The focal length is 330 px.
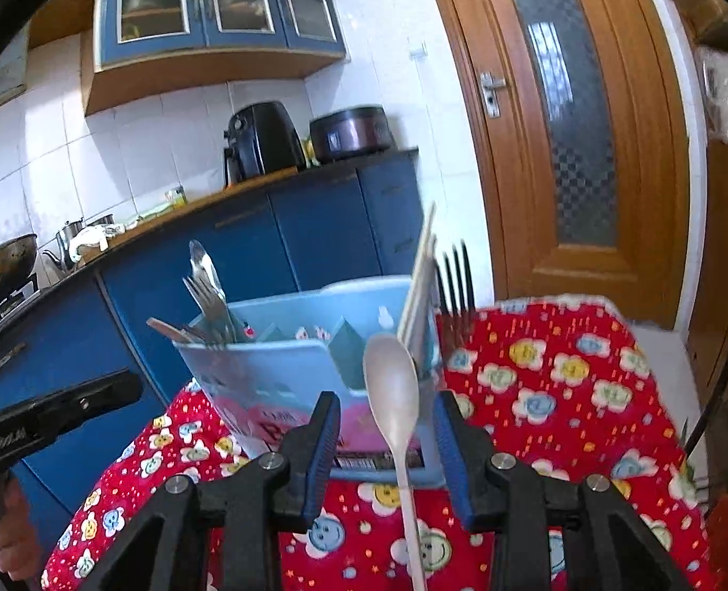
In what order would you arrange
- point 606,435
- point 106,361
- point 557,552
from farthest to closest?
point 106,361, point 606,435, point 557,552

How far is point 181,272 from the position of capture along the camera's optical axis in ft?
2.045

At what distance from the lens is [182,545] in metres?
0.044

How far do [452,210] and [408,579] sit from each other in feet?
4.528

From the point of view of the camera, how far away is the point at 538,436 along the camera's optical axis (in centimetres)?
21.4

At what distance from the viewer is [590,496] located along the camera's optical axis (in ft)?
0.169

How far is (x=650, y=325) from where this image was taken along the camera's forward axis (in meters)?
0.980

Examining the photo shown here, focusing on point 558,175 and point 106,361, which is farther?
point 558,175

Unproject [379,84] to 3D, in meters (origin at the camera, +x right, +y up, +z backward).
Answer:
(0.054, 0.951, -1.242)

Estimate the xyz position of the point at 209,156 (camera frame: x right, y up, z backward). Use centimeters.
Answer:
(-62.0, 56.1, -111.1)

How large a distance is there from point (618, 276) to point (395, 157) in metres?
1.028

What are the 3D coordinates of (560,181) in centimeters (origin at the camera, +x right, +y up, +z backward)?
(73.4, 45.0, -101.9)

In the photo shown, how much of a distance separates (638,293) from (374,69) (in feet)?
4.879

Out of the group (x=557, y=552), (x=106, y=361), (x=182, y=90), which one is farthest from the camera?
(x=182, y=90)

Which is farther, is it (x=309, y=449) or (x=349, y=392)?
(x=349, y=392)

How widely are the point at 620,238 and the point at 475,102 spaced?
77.2cm

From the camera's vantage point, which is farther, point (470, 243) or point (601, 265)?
point (470, 243)

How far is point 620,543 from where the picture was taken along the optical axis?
38 millimetres

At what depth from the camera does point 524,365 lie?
0.292 meters

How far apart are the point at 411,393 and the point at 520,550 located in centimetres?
11.3

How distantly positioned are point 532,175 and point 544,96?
1.085 feet

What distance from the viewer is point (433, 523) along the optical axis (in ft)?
0.542

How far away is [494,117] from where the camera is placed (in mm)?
1047
